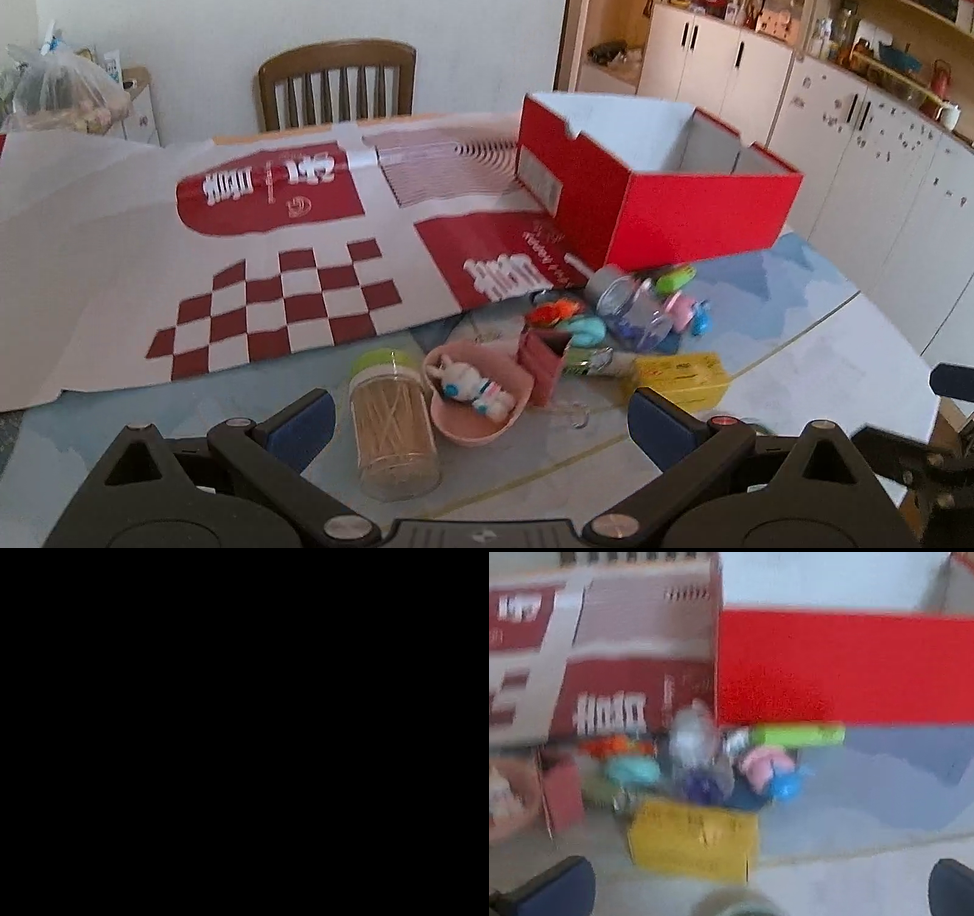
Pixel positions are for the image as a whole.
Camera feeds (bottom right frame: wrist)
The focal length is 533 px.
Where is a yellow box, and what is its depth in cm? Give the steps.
Position in the image: (692, 840)
Edge pixels: (628, 830), (756, 851)
Size in pixels = √((756 − 628)² + (851 − 830)²) = 130 px
Real size ≈ 7.6 cm
Distance from the camera = focal length × real size / size in pixels = 533 × 7.6 / 130 = 31.2 cm
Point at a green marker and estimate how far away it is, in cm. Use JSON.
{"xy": [799, 737], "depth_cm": 39.6}
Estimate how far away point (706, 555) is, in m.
1.419
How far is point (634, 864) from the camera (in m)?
0.317
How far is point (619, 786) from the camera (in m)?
0.350
